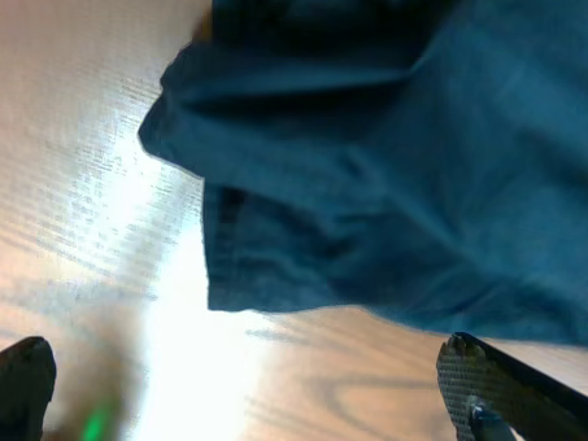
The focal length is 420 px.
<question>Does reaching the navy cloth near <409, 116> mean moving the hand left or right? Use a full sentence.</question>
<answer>To center on the navy cloth near <409, 116>, the arm must translate right.</answer>
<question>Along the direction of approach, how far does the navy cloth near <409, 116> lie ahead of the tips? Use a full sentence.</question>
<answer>The axial distance from the jaws to the navy cloth near <409, 116> is 0.143 m.</answer>
